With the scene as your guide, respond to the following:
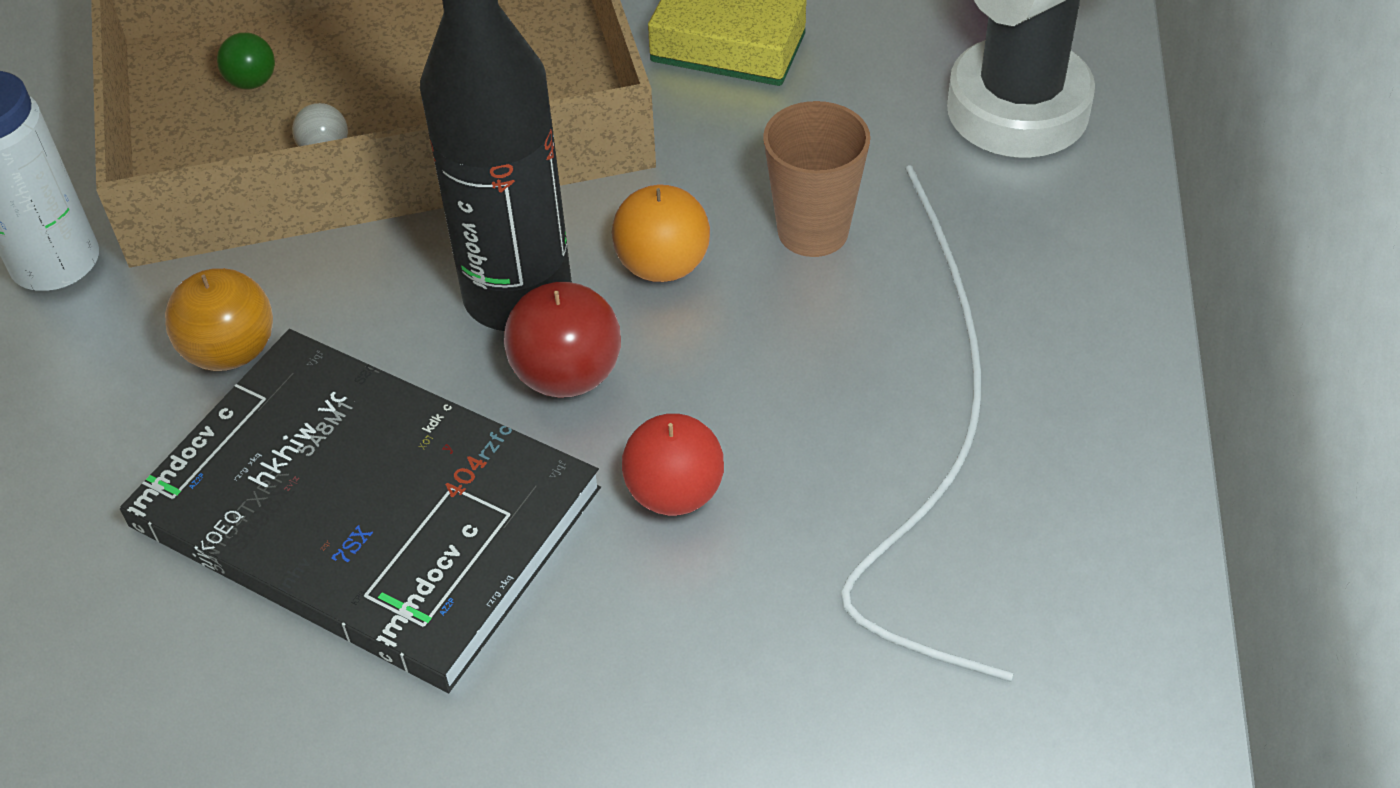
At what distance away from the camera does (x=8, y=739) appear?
3.072ft

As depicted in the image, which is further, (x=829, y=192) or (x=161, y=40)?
(x=161, y=40)

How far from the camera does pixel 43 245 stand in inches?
43.97

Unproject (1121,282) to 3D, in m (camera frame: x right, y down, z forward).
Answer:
(0.287, -0.076, 1.135)

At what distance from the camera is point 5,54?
4.329 feet

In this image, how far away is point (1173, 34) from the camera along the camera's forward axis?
61.06 inches

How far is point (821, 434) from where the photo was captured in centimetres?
105.8

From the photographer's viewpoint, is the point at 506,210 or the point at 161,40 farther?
the point at 161,40

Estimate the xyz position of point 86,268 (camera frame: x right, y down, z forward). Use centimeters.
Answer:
(-42.6, -8.7, 115.4)

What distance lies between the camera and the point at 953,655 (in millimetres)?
949

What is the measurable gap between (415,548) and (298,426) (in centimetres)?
12.6

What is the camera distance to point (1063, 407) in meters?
1.07

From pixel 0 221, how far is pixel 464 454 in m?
0.35

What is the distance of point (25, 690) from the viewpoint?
37.63 inches

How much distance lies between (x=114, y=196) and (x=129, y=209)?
0.01 metres

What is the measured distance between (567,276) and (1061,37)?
0.38 m

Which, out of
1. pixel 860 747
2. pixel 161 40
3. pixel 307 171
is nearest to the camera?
pixel 860 747
